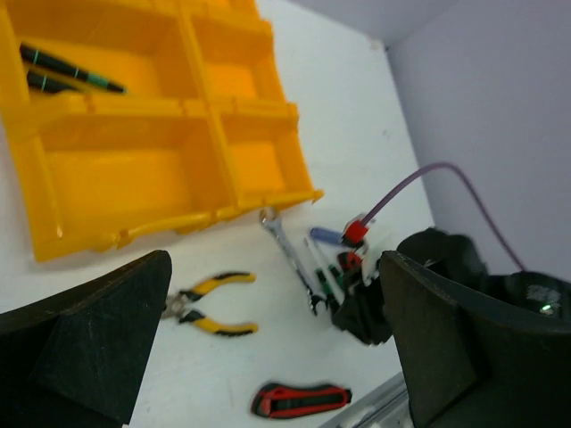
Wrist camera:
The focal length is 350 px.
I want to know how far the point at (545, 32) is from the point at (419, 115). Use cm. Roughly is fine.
About 27 centimeters
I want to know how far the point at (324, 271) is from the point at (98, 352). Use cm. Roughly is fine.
About 45 centimeters
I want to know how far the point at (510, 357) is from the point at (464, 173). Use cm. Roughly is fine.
About 80 centimeters
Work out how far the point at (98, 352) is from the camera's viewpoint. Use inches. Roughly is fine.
About 4 inches
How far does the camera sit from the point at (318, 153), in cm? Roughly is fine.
About 59 centimeters
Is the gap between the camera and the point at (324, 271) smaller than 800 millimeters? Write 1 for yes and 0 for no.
1
